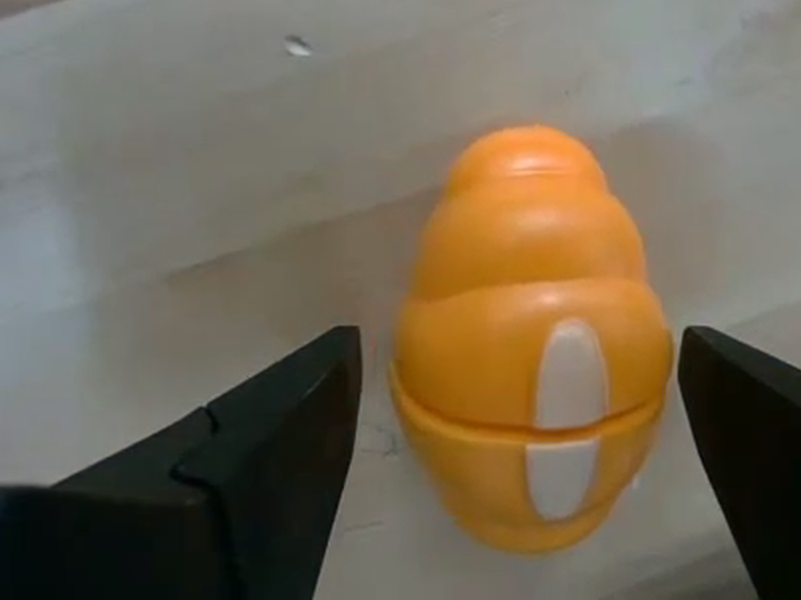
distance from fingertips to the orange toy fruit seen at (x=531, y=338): 0.024 metres.
